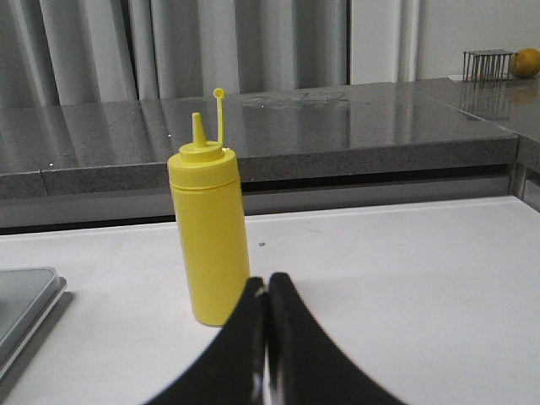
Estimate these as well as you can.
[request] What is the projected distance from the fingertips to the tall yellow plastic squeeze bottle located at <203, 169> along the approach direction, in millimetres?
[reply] 220 mm
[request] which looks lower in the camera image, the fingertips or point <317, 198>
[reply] the fingertips
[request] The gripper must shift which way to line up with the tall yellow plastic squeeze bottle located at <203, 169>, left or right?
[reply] left
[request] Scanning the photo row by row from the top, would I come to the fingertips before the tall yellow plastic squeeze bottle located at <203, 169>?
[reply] no
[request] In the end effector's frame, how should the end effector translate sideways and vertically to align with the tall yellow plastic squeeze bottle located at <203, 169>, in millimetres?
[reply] left 53 mm / down 27 mm
